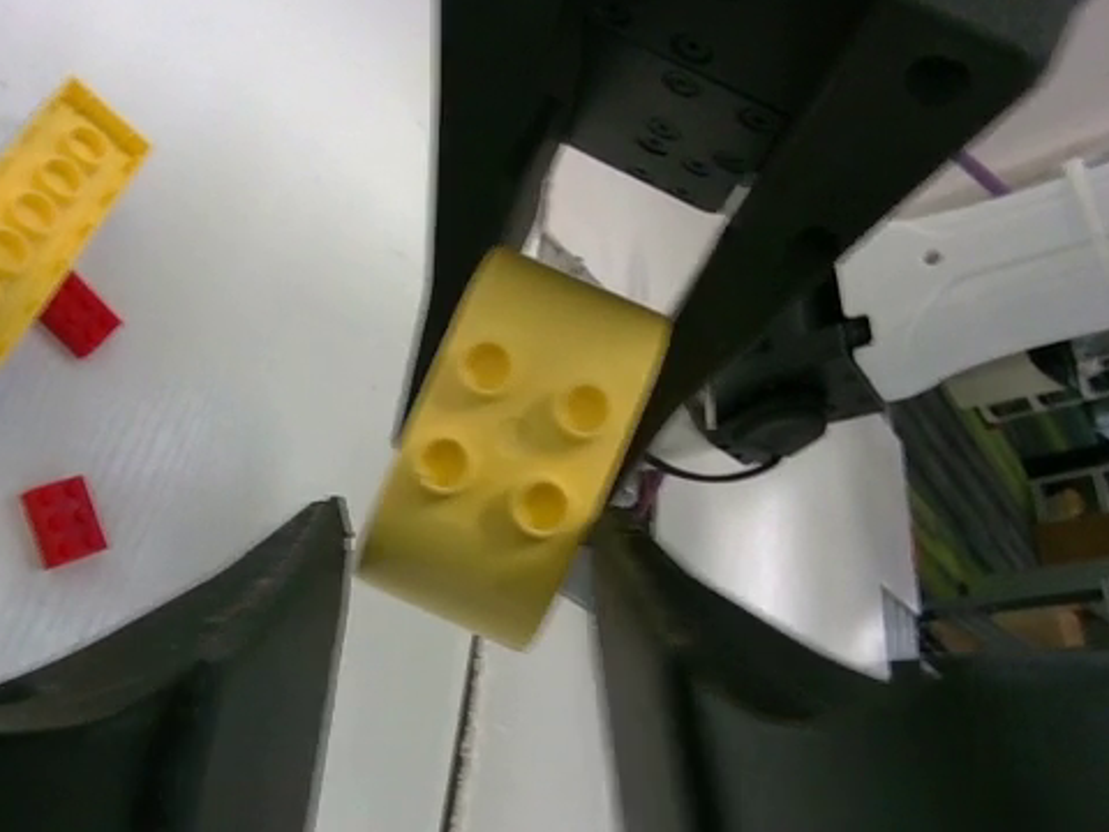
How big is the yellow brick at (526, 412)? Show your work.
Physical span ≈ 5.8 cm
Endpoints: (439, 613), (583, 283)
Apparent span = sqrt((583 - 439)^2 + (613 - 283)^2) = 360 px
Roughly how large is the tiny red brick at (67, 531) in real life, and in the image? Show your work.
Physical span ≈ 2.3 cm
Endpoints: (51, 484), (77, 558)
Apparent span = sqrt((77 - 51)^2 + (558 - 484)^2) = 78 px
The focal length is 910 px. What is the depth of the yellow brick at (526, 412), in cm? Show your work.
Distance from the camera = focal length * physical span / apparent span = 910 * 5.8 / 360 = 14.7 cm
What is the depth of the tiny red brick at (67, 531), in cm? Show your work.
Distance from the camera = focal length * physical span / apparent span = 910 * 2.3 / 78 = 26.8 cm
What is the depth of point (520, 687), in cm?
40.3
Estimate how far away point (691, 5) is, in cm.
14.1
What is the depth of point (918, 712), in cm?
4.0
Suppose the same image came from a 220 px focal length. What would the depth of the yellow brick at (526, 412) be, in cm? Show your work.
Distance from the camera = focal length * physical span / apparent span = 220 * 5.8 / 360 = 3.5 cm
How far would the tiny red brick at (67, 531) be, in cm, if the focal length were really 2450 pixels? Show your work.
Distance from the camera = focal length * physical span / apparent span = 2450 * 2.3 / 78 = 72.2 cm
